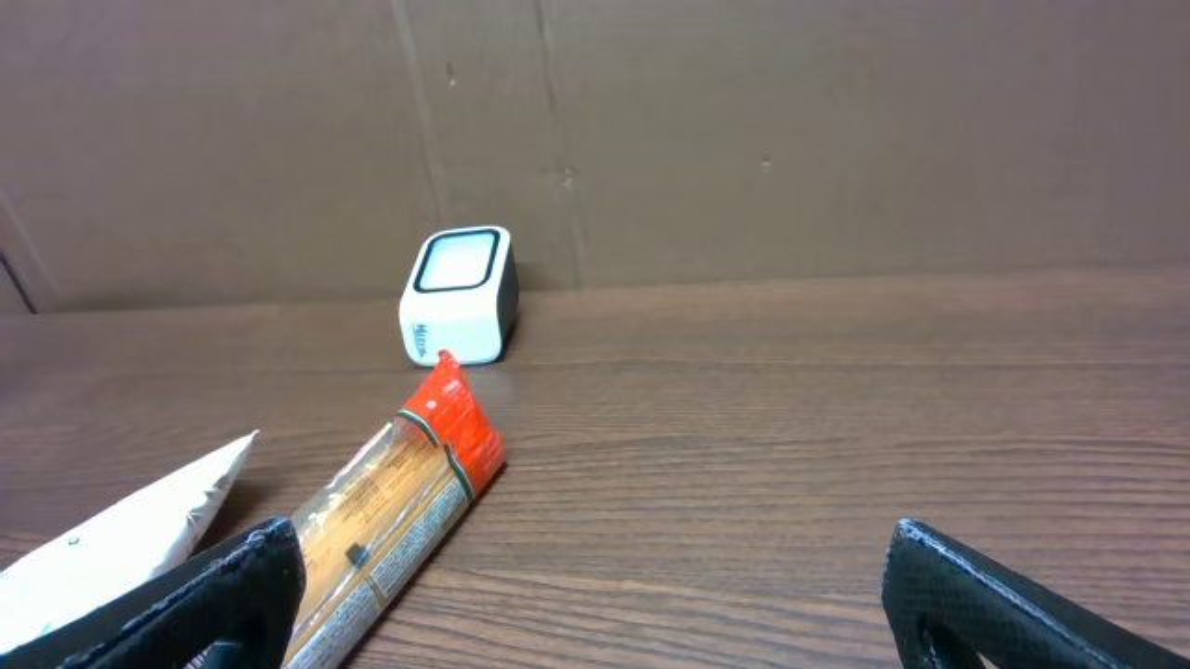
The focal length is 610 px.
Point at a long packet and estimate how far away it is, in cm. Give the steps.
Pixel: (374, 521)
Opposite edges: (332, 480), (424, 557)
Size in the image = √((424 − 332)² + (557 − 480)²) = 120 px
True size ≈ 6.3 cm
Depth = focal length × true size / size in the image = 610 × 6.3 / 120 = 32.0 cm
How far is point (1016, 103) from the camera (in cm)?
50.2
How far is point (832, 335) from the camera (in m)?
0.50
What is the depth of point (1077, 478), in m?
0.33
